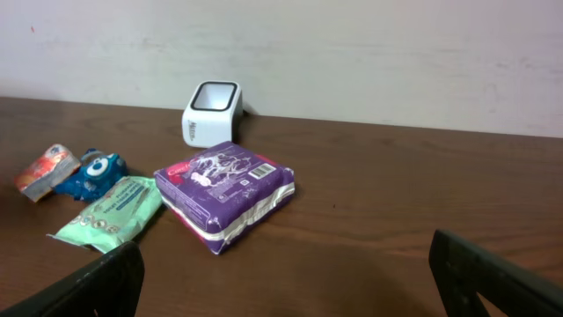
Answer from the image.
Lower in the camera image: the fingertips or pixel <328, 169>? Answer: In the camera image, the fingertips appear lower than pixel <328, 169>.
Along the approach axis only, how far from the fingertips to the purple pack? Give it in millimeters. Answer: Approximately 190 mm.
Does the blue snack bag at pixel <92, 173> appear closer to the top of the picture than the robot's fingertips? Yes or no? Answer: Yes.
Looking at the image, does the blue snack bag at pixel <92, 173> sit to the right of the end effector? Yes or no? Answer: no
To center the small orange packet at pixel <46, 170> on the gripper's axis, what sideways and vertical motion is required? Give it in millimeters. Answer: Move the gripper 309 mm to the left and 99 mm down.
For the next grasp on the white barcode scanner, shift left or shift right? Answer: Should be left.
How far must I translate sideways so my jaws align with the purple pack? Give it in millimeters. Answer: My estimate is 58 mm to the left.
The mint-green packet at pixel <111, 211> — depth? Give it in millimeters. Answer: Somewhere near 319 mm.
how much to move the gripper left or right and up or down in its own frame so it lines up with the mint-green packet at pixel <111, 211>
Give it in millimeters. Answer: To line the gripper up with the mint-green packet at pixel <111, 211> in its own frame, it should move 190 mm to the left and 117 mm down.
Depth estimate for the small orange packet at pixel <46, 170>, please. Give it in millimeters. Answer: It's about 373 mm away.
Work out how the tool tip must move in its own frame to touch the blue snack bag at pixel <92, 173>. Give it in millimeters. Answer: Using the gripper's own axes, the move from the fingertips to the blue snack bag at pixel <92, 173> is 229 mm to the left, 90 mm down and 234 mm forward.
